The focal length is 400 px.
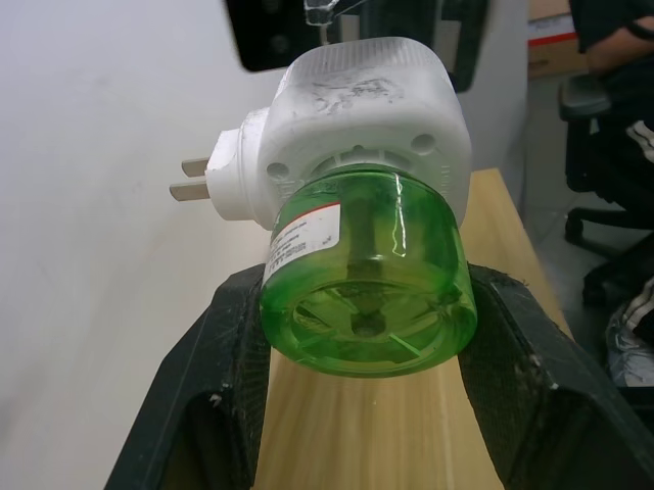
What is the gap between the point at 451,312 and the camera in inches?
2.84

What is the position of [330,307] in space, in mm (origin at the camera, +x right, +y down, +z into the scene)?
(1, 12, 73)

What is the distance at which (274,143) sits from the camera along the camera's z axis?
0.09 metres

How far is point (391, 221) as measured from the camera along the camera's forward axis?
7.2 centimetres

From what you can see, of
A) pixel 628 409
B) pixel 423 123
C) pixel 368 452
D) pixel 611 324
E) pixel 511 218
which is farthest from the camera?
pixel 611 324

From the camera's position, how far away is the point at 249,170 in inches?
4.05

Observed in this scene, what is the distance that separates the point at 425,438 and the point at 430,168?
213mm

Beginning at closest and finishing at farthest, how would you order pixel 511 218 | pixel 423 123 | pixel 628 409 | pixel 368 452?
pixel 628 409
pixel 423 123
pixel 368 452
pixel 511 218

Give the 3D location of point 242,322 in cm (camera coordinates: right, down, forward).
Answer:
(-1.5, 1.4, 7.0)

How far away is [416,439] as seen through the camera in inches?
9.89

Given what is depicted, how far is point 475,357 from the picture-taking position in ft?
0.26

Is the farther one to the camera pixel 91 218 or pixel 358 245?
pixel 91 218

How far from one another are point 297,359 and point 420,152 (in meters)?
0.05

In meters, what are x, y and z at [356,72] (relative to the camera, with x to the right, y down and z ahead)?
(0.007, -0.041, 0.096)

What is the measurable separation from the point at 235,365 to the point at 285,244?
25 millimetres

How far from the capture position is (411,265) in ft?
0.22

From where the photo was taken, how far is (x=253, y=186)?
0.10m

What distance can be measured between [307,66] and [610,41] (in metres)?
1.03

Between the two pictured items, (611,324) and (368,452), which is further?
(611,324)

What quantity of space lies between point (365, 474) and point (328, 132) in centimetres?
22.7

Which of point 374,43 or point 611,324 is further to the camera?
point 611,324

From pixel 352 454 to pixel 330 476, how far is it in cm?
1.8

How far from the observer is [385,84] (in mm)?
91
